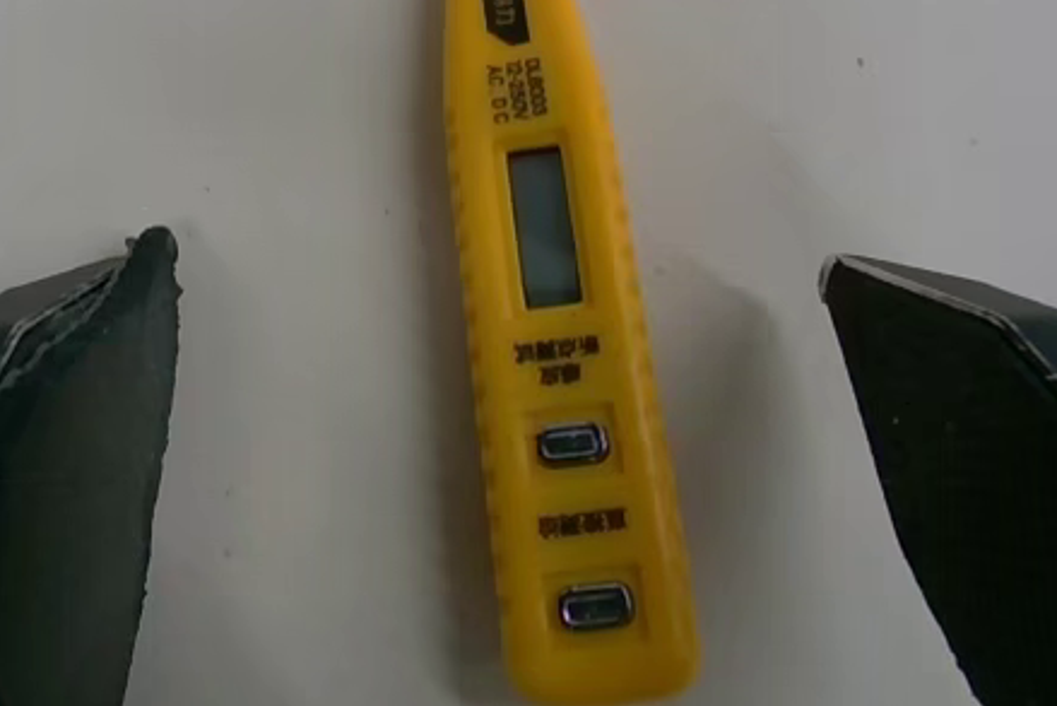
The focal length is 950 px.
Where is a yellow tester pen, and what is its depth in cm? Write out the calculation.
Location: (545, 222)
Endpoints: (454, 200), (617, 177)
Apparent span = √((617 − 454)² + (200 − 177)²) = 165 px
Actual span ≈ 1.7 cm
Depth = focal length × actual span / apparent span = 950 × 1.7 / 165 = 9.8 cm
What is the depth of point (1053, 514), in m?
0.065
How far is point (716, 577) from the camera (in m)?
0.096
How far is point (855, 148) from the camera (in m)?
0.109
